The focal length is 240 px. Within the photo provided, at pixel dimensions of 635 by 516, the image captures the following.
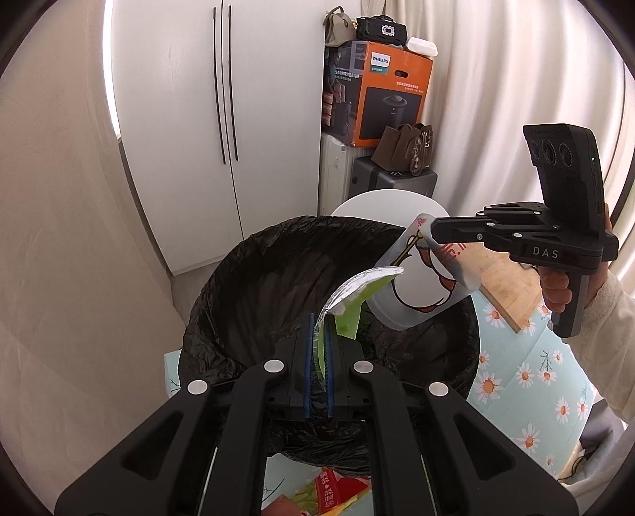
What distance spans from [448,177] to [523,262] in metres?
1.161

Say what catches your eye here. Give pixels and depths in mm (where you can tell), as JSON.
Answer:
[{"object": "table", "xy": [515, 381]}, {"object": "black bag", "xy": [269, 286], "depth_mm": 291}, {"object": "printed cartoon", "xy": [412, 301]}, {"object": "wooden cutting board", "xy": [504, 286], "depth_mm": 422}]

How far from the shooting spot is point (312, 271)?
312mm

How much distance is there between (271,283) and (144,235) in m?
1.071

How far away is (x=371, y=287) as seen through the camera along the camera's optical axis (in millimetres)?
119

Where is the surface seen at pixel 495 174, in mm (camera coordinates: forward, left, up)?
(844, -807, 377)

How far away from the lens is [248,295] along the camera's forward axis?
0.261m

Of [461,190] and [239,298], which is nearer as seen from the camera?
[239,298]

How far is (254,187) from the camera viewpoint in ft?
4.096

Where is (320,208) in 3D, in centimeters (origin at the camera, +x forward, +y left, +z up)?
(157.3, -2.3, 31.9)

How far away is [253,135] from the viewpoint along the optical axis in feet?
3.446

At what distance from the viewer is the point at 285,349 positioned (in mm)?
92

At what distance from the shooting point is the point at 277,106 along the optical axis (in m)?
1.003

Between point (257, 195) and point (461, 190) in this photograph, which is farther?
point (257, 195)

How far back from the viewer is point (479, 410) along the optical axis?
260 mm

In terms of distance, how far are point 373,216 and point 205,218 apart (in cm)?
100.6

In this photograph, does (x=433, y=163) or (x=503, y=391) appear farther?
(x=433, y=163)

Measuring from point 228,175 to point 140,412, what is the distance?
1.086m
